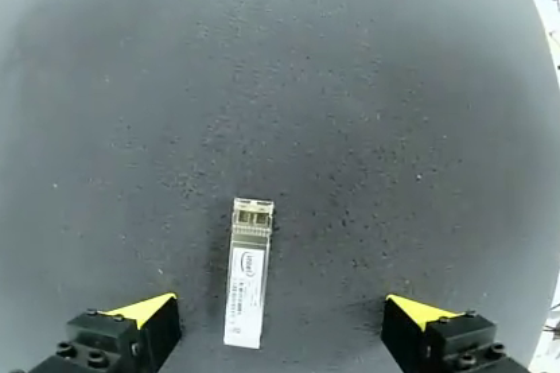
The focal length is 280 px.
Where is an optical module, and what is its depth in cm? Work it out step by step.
Pixel: (249, 291)
Edges: (228, 271), (267, 275)
Span in the image = sqrt((267 - 228)^2 + (275 - 271)^2) = 39 px
Actual span: about 1.4 cm
Depth = focal length * actual span / span in the image = 280 * 1.4 / 39 = 10.1 cm
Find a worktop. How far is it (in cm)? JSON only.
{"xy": [240, 28], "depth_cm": 10.9}
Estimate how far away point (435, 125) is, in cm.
10.6
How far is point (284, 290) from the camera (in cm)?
10.0
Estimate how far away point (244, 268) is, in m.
0.096
